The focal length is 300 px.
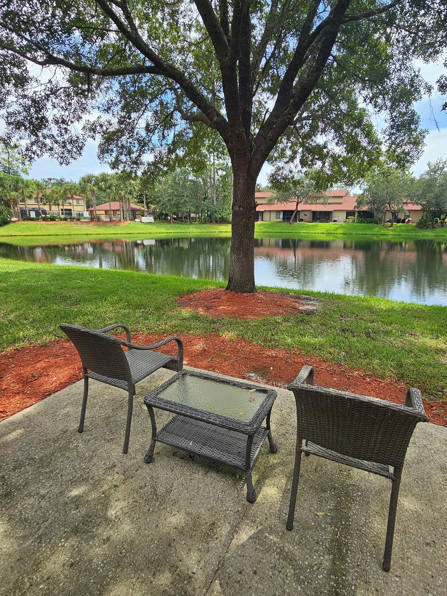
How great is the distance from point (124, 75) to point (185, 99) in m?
1.63

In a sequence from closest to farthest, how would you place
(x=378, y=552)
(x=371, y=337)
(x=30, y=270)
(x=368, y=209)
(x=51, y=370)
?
(x=378, y=552)
(x=51, y=370)
(x=371, y=337)
(x=30, y=270)
(x=368, y=209)

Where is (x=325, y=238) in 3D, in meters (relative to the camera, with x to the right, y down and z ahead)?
(12.17, -7.04, 34.68)

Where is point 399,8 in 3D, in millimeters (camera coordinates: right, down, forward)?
(3240, -5311, 5190)

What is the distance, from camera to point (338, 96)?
748 cm

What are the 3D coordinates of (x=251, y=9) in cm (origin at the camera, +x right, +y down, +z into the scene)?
(65, -649, 662)

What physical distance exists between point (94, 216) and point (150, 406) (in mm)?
62228

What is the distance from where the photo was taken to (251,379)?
3.49m

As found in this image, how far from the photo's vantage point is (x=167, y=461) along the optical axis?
2277mm

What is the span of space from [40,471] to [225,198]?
2063 inches

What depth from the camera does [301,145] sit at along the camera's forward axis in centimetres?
908

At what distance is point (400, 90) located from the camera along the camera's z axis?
21.3 feet

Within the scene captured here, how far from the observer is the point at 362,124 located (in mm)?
7657

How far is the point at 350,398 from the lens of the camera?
139cm

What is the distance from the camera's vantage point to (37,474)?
2.17 meters

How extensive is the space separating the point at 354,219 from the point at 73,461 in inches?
2123

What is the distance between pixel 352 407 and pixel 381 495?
102 cm

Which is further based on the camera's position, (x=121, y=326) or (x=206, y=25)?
(x=206, y=25)

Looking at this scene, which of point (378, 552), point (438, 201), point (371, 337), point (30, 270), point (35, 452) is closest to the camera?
point (378, 552)

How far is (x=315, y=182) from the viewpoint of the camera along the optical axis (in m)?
9.94

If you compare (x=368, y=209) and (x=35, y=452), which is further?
(x=368, y=209)

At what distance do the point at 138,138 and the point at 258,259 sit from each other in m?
11.4

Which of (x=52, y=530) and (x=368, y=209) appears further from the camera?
(x=368, y=209)
